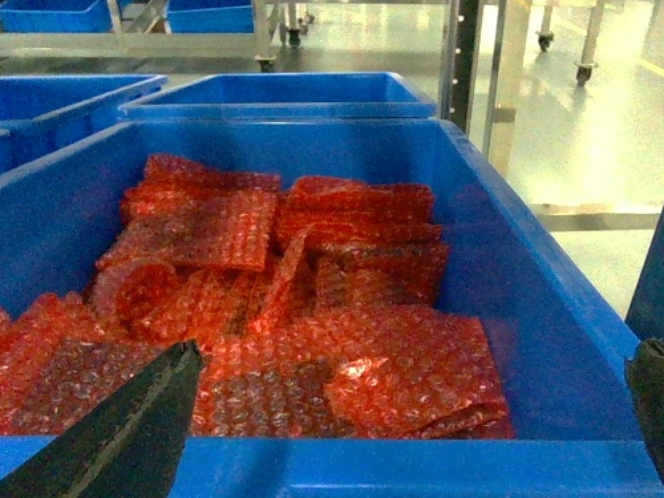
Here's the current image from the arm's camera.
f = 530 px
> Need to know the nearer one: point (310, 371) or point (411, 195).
Point (310, 371).
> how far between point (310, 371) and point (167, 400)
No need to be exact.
Roughly 199 millimetres.
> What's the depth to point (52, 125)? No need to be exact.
Roughly 614 millimetres.
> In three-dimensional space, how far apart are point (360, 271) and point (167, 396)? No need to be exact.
Roughly 368 millimetres.
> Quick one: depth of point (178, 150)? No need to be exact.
Roughly 568 millimetres.
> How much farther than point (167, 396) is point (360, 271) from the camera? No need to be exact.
Roughly 364 millimetres.
